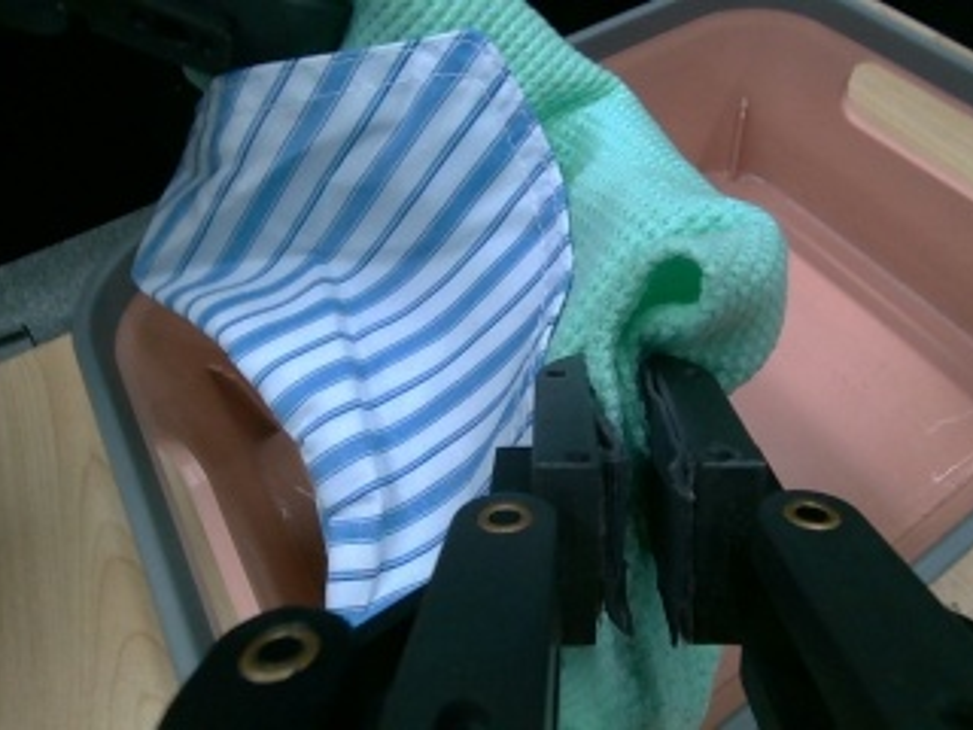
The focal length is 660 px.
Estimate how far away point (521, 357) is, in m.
0.107
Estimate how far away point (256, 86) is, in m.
0.108
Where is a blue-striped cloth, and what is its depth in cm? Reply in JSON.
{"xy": [357, 241], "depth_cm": 12.8}
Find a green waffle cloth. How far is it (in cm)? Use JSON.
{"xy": [679, 250], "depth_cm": 8.8}
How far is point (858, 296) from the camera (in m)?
0.268
